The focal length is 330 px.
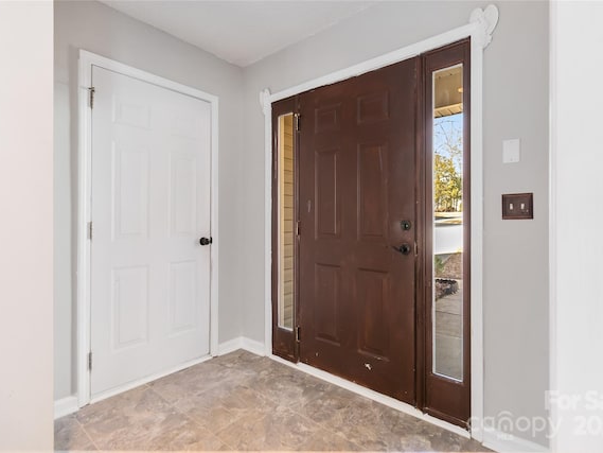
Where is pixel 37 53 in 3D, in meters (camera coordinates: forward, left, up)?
(1.34, 1.04, 0.68)

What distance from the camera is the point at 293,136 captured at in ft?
8.31

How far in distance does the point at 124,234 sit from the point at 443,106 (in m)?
2.16

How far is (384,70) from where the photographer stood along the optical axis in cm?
202

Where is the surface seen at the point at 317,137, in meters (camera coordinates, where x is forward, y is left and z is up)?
(2.37, -0.12, 0.64)

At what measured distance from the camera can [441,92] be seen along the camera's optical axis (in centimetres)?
180

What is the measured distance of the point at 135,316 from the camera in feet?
7.63

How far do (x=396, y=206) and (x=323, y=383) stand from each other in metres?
1.32

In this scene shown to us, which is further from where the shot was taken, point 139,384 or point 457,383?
point 139,384

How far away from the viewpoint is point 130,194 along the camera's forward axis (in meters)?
2.29

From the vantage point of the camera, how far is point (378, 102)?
204 centimetres

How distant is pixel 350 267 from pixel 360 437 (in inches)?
37.9

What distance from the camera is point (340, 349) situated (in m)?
2.26

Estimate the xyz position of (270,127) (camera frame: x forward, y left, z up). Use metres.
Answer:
(2.71, 0.25, 0.81)

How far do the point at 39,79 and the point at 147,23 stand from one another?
131 cm

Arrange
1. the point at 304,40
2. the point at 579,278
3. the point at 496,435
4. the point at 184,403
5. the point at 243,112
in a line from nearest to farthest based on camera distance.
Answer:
the point at 579,278, the point at 496,435, the point at 184,403, the point at 304,40, the point at 243,112

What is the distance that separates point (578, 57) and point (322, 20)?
213 centimetres

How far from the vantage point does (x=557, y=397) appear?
1.78 ft

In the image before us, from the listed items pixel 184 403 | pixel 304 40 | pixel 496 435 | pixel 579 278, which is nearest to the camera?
pixel 579 278

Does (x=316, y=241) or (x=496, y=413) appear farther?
(x=316, y=241)

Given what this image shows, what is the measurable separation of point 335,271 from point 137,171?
1.53 meters

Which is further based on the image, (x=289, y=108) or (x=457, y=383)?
(x=289, y=108)

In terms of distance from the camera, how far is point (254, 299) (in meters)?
2.87
